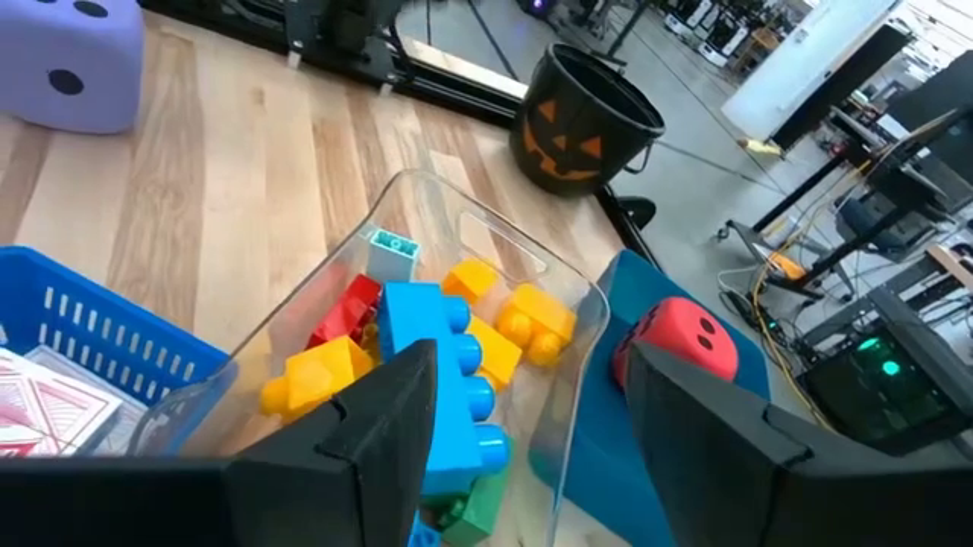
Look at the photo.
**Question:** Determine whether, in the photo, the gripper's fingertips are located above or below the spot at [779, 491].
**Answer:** above

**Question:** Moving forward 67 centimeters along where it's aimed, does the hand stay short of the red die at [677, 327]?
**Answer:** no

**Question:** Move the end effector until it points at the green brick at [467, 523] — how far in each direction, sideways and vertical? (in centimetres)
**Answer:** 2.1 to the left; 16.4 down

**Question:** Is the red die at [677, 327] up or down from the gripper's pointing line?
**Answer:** down

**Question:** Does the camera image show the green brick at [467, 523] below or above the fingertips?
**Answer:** below

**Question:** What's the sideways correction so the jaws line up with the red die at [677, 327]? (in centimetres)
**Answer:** 15.1 to the right

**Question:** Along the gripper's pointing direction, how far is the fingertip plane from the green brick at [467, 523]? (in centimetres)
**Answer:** 10.7

